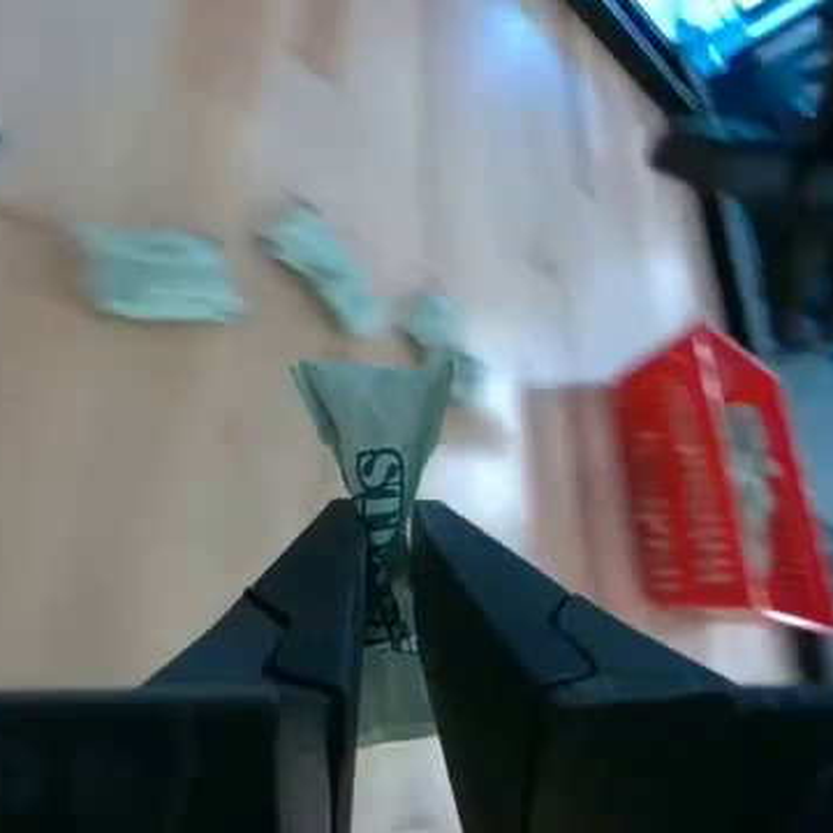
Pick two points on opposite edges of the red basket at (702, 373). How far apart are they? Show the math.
Actual span ≈ 13.5 cm
Edges: (672, 342), (743, 608)
Apparent span = √((743 - 672)² + (608 - 342)²) = 275 px
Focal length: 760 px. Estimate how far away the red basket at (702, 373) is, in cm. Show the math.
Depth = focal length × actual span / apparent span = 760 × 13.5 / 275 = 37.3 cm
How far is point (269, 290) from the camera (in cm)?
26.5
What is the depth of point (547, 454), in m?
0.355
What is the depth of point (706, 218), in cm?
65.1
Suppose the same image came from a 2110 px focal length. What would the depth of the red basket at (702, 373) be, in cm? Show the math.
Depth = focal length × actual span / apparent span = 2110 × 13.5 / 275 = 103.6 cm
